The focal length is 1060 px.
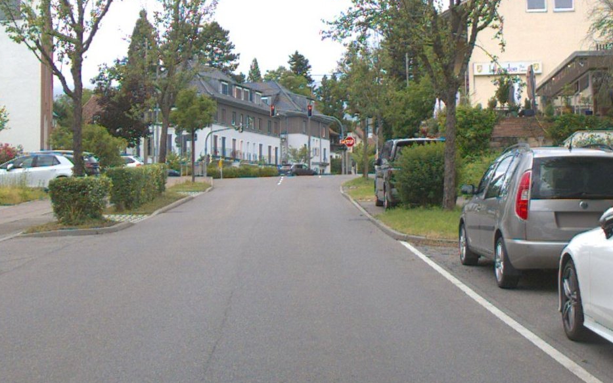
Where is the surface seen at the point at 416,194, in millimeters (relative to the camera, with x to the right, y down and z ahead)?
(2569, 72, 24906)

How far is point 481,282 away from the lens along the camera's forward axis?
1299 cm

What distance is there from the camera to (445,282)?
1304cm

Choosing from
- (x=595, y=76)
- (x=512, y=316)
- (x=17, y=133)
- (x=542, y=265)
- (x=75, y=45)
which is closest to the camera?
(x=512, y=316)

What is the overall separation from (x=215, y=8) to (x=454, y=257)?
2366cm

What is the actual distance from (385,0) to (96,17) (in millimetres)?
6561

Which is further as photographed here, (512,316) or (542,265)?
(542,265)

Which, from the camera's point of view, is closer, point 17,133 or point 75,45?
point 75,45

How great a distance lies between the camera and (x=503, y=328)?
31.5 ft

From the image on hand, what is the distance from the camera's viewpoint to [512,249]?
1221 cm

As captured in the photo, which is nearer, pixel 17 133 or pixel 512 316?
pixel 512 316

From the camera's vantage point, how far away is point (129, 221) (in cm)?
2617

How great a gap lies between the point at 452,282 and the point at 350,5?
34.3ft

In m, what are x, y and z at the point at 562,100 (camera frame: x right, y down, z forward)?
(12.31, -4.21, 50.99)

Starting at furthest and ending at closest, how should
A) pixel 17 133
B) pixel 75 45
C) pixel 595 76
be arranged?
pixel 17 133
pixel 595 76
pixel 75 45

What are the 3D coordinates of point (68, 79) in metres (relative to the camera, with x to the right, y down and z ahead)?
(-5.05, -2.27, 22.37)

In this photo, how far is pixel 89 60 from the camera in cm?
2212

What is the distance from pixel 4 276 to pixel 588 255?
855cm

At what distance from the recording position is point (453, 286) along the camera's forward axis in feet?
41.7

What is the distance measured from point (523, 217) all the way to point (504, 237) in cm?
78

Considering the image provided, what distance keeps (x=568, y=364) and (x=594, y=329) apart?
991 millimetres

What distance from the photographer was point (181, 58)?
131ft

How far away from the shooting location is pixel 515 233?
1221 cm
